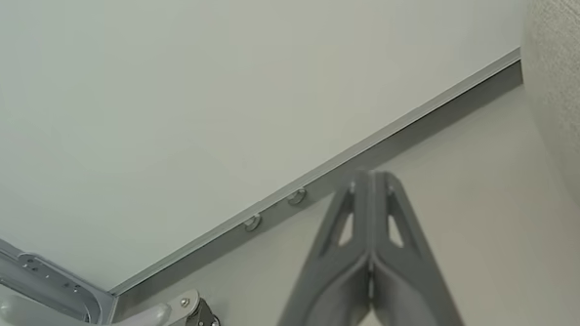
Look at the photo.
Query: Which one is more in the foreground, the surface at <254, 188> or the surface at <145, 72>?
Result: surface at <145, 72>
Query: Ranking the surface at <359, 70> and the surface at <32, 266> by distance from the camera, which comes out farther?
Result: surface at <32, 266>
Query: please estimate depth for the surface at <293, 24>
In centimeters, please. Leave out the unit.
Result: 60.9
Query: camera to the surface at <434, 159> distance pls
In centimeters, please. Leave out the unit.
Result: 71.9
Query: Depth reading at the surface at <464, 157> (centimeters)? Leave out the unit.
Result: 68.2
